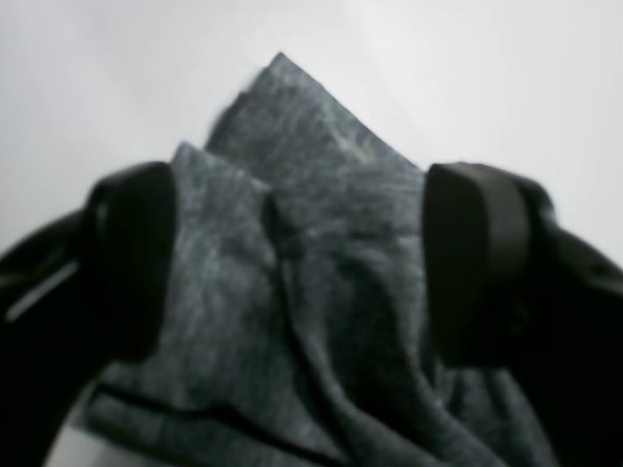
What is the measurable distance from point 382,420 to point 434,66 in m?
0.151

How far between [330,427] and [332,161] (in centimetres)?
9.2

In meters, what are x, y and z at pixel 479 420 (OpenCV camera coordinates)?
(0.061, 0.068, 0.177)

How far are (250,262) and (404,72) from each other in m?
0.111

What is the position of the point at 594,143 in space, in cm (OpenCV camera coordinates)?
(14.6, -4.7, 25.0)

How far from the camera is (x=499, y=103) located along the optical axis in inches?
9.00

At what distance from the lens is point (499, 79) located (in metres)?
0.231

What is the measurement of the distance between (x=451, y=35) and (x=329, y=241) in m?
0.125

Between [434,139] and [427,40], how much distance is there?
47mm

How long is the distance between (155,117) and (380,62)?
0.098 meters

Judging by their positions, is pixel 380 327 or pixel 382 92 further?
pixel 382 92

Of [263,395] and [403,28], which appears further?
[403,28]

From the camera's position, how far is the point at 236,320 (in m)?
0.157

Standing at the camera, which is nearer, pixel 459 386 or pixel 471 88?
pixel 459 386

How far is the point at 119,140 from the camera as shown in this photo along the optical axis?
0.159 m

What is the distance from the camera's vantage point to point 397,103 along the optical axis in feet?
0.675

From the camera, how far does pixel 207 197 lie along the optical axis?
6.20 inches

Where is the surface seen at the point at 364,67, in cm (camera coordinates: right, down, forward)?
(2.2, -7.0, 20.2)

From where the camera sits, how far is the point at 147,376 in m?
0.143

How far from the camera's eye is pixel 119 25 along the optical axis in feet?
0.539

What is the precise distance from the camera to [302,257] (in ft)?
0.535
